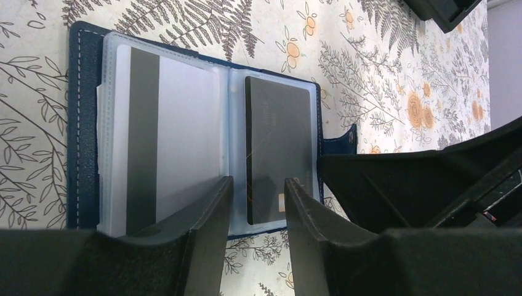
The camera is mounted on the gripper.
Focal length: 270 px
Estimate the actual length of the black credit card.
approx. 85 millimeters
